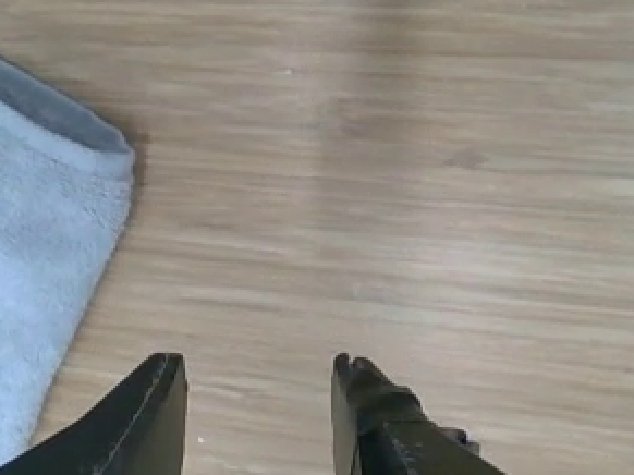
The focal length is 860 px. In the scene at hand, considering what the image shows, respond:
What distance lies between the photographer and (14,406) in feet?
0.902

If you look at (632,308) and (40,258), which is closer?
(632,308)

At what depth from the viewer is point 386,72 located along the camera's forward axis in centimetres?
21.8

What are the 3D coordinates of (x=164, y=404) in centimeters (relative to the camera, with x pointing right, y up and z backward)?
(-2.2, -2.4, -11.9)

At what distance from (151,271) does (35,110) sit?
57 mm

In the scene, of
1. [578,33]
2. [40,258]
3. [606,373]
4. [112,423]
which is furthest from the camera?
[40,258]

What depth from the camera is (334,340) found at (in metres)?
0.247

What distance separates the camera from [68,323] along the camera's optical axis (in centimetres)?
25.8

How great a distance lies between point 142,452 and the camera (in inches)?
3.94

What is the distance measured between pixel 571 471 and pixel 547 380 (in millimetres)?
30

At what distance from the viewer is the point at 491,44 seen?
8.29 inches

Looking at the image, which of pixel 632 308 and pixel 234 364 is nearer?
pixel 632 308

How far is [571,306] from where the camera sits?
227mm

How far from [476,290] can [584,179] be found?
41 millimetres

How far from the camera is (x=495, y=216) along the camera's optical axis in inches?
8.83

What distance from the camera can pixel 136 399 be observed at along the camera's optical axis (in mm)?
118

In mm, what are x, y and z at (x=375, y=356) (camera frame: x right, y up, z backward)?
(17, -34, -246)

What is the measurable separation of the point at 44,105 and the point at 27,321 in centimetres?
6.8

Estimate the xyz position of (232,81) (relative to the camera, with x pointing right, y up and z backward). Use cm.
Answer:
(-2.3, 4.1, -22.8)

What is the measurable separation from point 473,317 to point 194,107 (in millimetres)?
95

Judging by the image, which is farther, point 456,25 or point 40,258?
point 40,258

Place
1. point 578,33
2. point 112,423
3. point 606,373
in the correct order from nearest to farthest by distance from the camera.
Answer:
point 112,423 → point 578,33 → point 606,373
